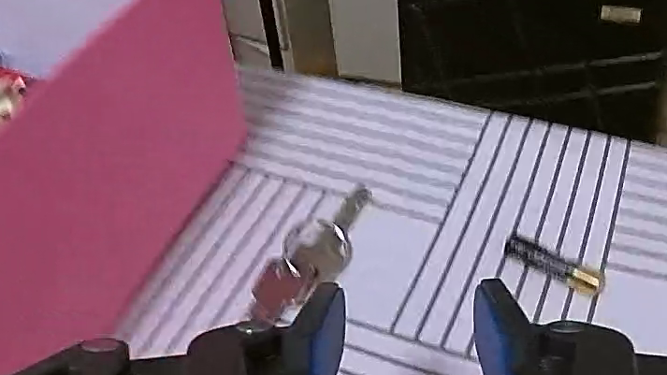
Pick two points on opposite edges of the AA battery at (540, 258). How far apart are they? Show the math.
True size ≈ 4.3 cm
Edge pixels: (505, 243), (602, 286)
Apparent size = √((602 − 505)² + (286 − 243)²) = 106 px
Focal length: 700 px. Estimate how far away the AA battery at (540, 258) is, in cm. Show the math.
Distance from the camera = focal length × true size / apparent size = 700 × 4.3 / 106 = 28.4 cm
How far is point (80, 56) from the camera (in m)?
0.214
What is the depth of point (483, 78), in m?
0.890
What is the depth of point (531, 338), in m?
0.103
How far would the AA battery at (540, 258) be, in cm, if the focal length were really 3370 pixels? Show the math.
Distance from the camera = focal length × true size / apparent size = 3370 × 4.3 / 106 = 136.7 cm
